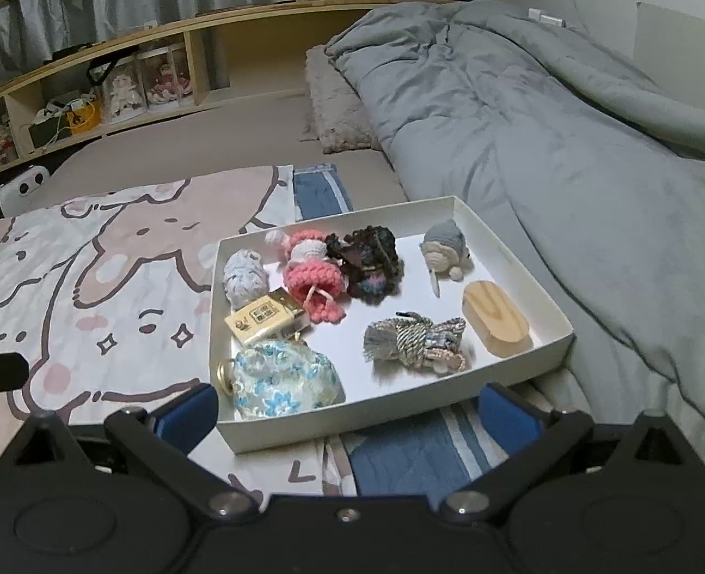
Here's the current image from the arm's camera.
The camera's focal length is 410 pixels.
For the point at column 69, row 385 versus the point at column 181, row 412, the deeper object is the point at column 69, row 385.
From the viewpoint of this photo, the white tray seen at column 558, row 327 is 338 mm away.
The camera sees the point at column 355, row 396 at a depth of 349 mm.
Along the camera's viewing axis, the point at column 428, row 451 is 308 mm out.
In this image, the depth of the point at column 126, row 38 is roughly 916 mm.
